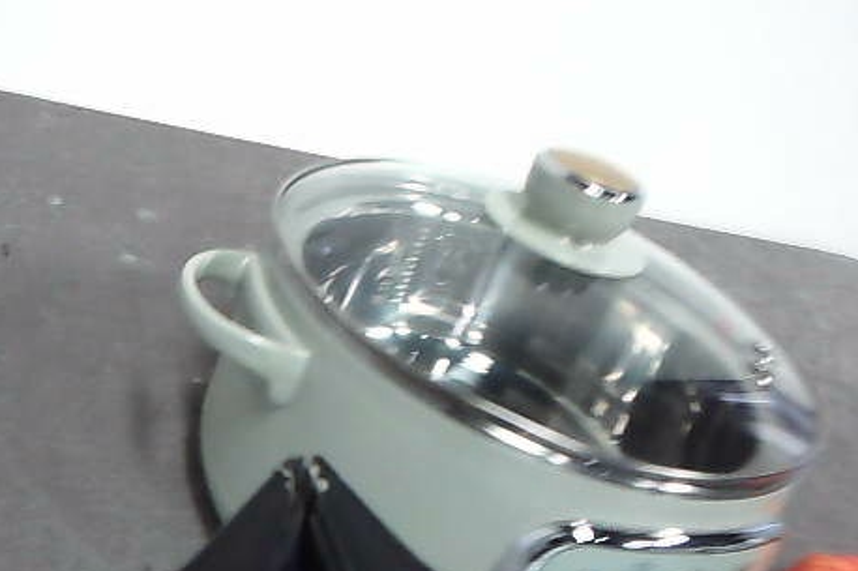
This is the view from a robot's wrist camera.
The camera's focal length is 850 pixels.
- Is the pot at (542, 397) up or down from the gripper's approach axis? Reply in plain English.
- In the gripper frame, pointing straight at the pot at (542, 397) requires the gripper to move down.
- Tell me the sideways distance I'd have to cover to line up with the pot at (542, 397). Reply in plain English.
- In the left-right direction, the pot at (542, 397) is displaced from the claw by 12.7 centimetres to the right.
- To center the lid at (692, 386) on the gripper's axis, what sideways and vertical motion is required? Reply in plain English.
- Aligning the claw with the lid at (692, 386) in the gripper's own frame takes 18.1 centimetres to the right and 10.0 centimetres down.
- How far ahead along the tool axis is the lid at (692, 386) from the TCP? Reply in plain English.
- The approach-axis offset between the TCP and the lid at (692, 386) is 24.7 centimetres.
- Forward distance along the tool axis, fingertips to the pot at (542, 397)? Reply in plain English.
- Projected onto the approach axis, the distance from the fingertips to the pot at (542, 397) comes to 29.6 centimetres.
